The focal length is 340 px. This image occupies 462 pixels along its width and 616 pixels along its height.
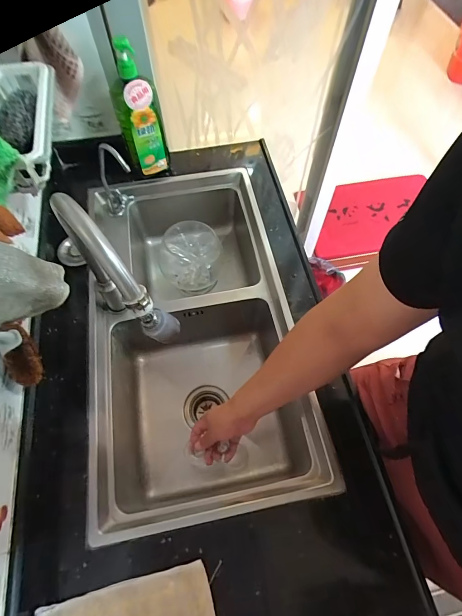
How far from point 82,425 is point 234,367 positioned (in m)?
0.364

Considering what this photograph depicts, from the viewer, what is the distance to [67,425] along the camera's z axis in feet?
1.948

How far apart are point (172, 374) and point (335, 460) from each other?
421 mm

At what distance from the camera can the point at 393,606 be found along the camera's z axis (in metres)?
0.466

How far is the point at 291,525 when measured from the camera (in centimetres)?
51.4

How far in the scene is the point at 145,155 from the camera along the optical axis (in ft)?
2.560

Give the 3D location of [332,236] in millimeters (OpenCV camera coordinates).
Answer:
(515, -362, 1719)

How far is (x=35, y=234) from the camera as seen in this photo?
0.673 meters

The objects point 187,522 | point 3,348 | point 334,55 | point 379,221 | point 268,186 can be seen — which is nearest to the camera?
point 3,348

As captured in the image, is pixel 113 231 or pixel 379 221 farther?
pixel 379 221

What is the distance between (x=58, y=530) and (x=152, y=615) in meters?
0.180

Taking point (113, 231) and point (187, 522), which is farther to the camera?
point (113, 231)

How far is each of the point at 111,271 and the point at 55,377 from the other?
32.8 centimetres

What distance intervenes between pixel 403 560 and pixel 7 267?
0.679 meters

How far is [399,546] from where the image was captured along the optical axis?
494 mm

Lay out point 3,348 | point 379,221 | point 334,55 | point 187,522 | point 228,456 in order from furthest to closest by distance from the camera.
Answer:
point 379,221 → point 334,55 → point 228,456 → point 187,522 → point 3,348

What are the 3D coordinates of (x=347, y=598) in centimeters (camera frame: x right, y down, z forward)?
(16.3, 40.7, 47.6)

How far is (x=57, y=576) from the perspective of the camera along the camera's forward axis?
18.84 inches

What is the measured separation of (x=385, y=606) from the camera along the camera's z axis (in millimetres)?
467

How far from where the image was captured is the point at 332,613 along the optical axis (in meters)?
0.468

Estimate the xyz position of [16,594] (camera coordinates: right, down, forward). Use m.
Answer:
(-0.272, 0.364, 0.430)

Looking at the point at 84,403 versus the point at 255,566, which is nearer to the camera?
the point at 255,566

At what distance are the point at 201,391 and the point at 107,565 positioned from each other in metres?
0.381
